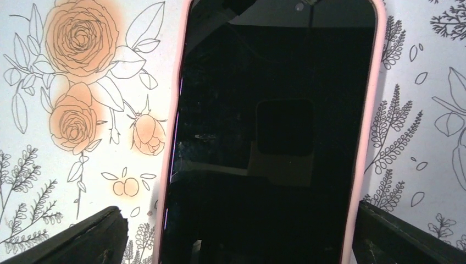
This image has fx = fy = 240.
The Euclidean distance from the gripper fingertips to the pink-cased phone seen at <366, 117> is sixty-four millimetres.
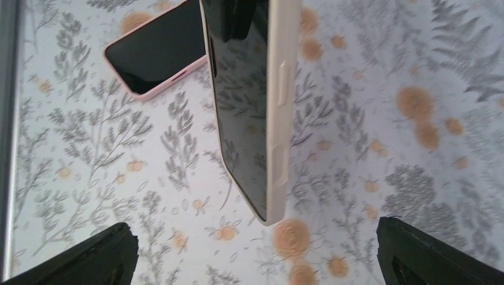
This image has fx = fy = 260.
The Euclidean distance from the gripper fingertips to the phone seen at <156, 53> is two hundred fifty millimetres.
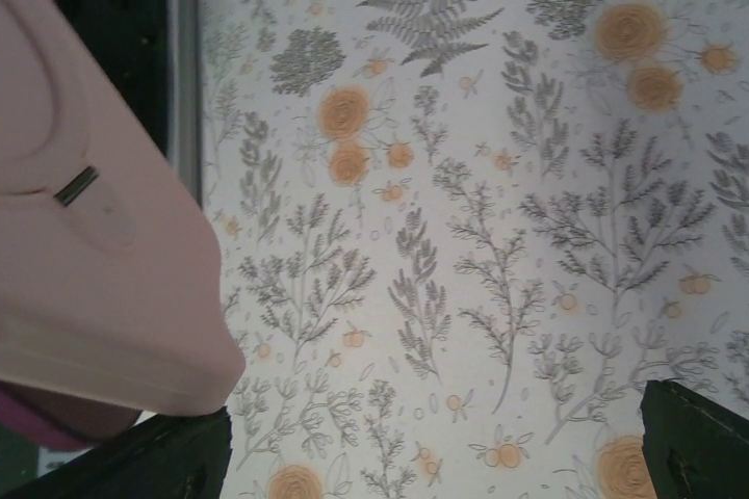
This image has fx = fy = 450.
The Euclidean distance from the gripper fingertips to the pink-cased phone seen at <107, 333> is sixty-six millimetres.
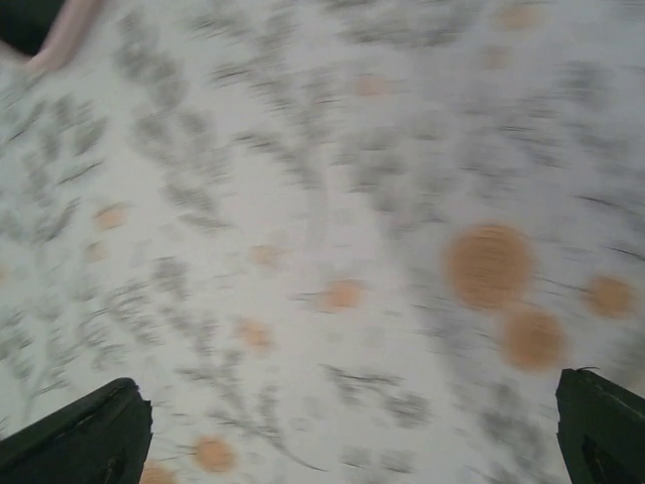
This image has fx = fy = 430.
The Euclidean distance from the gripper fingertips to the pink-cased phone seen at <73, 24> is two hundred millimetres.
